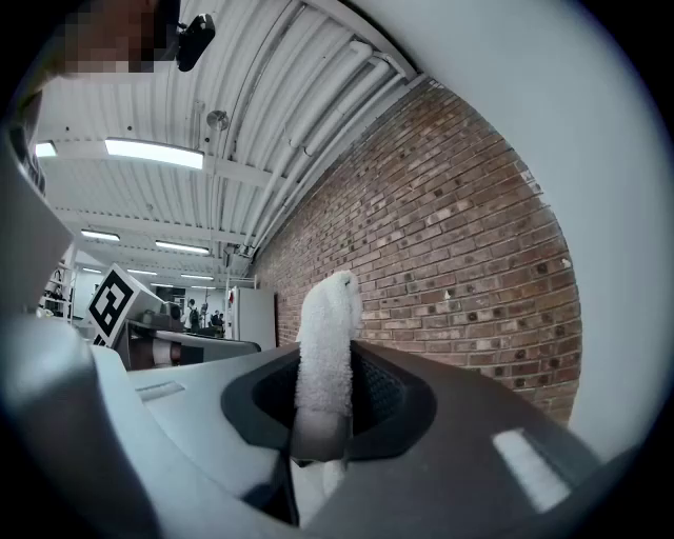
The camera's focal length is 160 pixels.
What is the depth value of the spot at (261, 193)?
2.148 m

Give the depth of the cloth at (326, 315) relative to the camera.
0.097 m

Give me the range from the camera to the spot at (403, 162).
0.818 m

how far away is the spot at (297, 280) from the camera in this shot
1.767 m

Say the depth of the spot at (263, 132).
1.281 m

Let me know the depth of the spot at (395, 191).
0.862 m

Does the spot at (442, 286) lie farther from the camera than the spot at (473, 241)? True or false?
true

